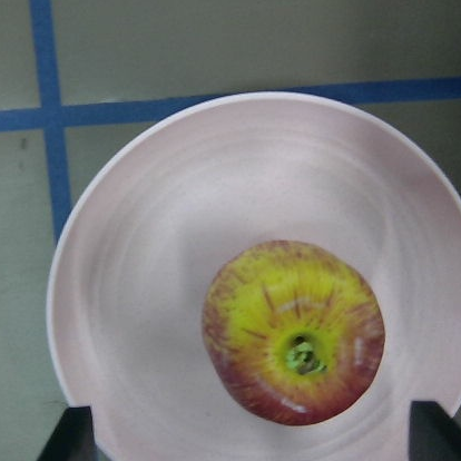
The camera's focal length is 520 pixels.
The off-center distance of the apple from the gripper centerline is 0.8 inches right.
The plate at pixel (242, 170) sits 4.7 inches from the gripper's fingertips.
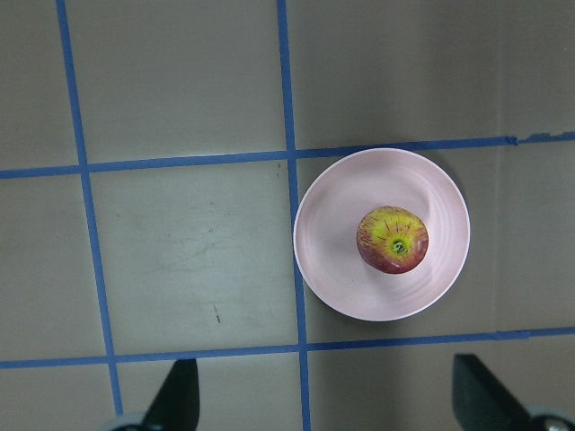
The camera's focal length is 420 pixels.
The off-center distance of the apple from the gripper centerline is 3.6 inches right.
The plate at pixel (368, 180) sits 13.5 inches from the gripper's fingertips.
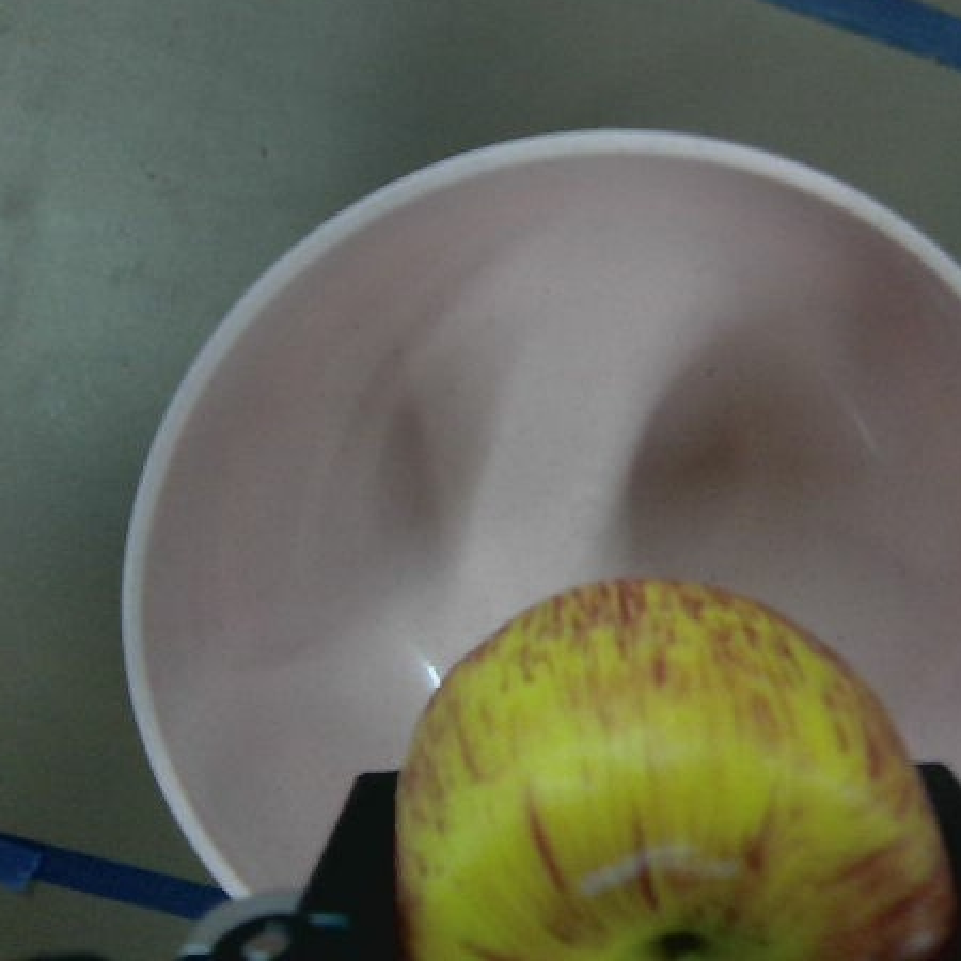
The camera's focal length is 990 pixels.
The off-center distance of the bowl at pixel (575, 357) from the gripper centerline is 0.4 inches left.
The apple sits 1.7 inches from the gripper's fingertips.
